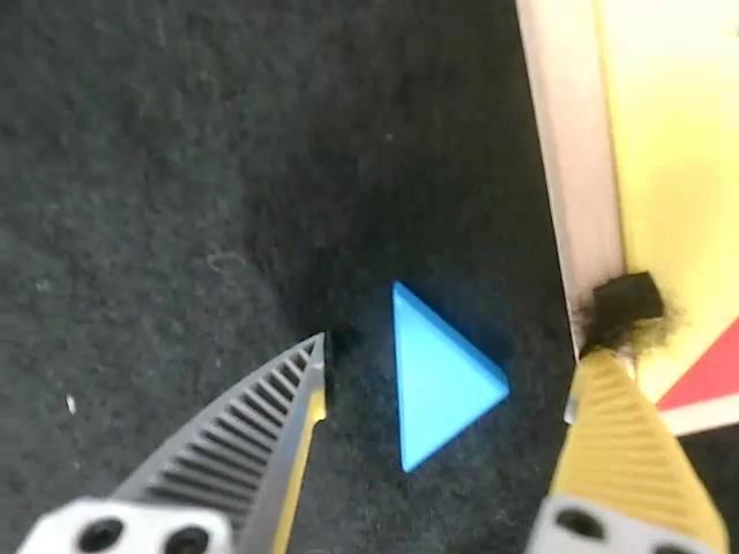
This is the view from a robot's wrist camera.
In this image, the depth of point (386, 323) is roughly 119 millimetres.
The direct distance between the small light-blue triangle at (441, 376) and point (39, 477) works out to 109 millimetres.
The small light-blue triangle at (441, 376) has a depth from the camera of 123 millimetres.
Looking through the camera, point (39, 477) is about 139 millimetres away.
Point (637, 458) appears at a camera distance of 86 millimetres.
Point (607, 353) has a depth from the camera of 118 millimetres.
